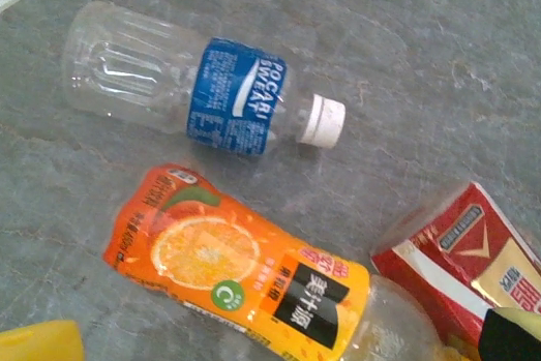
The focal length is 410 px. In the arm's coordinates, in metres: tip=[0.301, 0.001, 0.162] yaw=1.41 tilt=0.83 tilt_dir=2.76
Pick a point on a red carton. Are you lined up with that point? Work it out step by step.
Red carton: at (466, 251)
Where the gripper would land if lowered vertically: (230, 329)
Error right in the image: about 0.116 m
Error up in the image: about 0.036 m
Image right, in the arm's axes = (cos(yaw), sin(yaw)) = (cos(1.41), sin(1.41)) = (0.160, 0.987)
Image up, in the arm's axes = (-sin(yaw), cos(yaw)) = (-0.987, 0.160)
Move = error right * image right + error up * image up = 0.116 * (0.160, 0.987) + 0.036 * (-0.987, 0.160) = (-0.017, 0.120) m
New position = tip + move = (0.301, 0.001) + (-0.017, 0.120) = (0.284, 0.121) m
Length of the move = sqrt((-0.017)^2 + 0.120^2) = 0.121 m
Lined up (within 0.02 m)? 0.121 >= 0.02, so no
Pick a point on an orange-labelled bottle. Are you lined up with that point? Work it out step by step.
Orange-labelled bottle: at (259, 288)
Where the gripper would land if lowered vertically: (230, 329)
Error right in the image: about 0.010 m
Error up in the image: about 0.019 m
Image right, in the arm's axes = (cos(yaw), sin(yaw)) = (cos(1.41), sin(1.41)) = (0.160, 0.987)
Image up, in the arm's axes = (-sin(yaw), cos(yaw)) = (-0.987, 0.160)
Move = error right * image right + error up * image up = 0.010 * (0.160, 0.987) + 0.019 * (-0.987, 0.160) = (-0.017, 0.013) m
New position = tip + move = (0.301, 0.001) + (-0.017, 0.013) = (0.284, 0.014) m
Length of the move = sqrt((-0.017)^2 + 0.013^2) = 0.021 m
Lined up (within 0.02 m)? 0.021 >= 0.02, so no
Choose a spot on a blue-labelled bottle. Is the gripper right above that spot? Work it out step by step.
Blue-labelled bottle: at (197, 96)
Where the gripper would land if lowered vertically: (230, 329)
Error right in the image: about -0.023 m
Error up in the image: about 0.120 m
Image right, in the arm's axes = (cos(yaw), sin(yaw)) = (cos(1.41), sin(1.41)) = (0.160, 0.987)
Image up, in the arm's axes = (-sin(yaw), cos(yaw)) = (-0.987, 0.160)
Move = error right * image right + error up * image up = -0.023 * (0.160, 0.987) + 0.120 * (-0.987, 0.160) = (-0.122, -0.004) m
New position = tip + move = (0.301, 0.001) + (-0.122, -0.004) = (0.179, -0.003) m
Length of the move = sqrt((-0.122)^2 + (-0.004)^2) = 0.122 m
Lined up (within 0.02 m)? 0.122 >= 0.02, so no
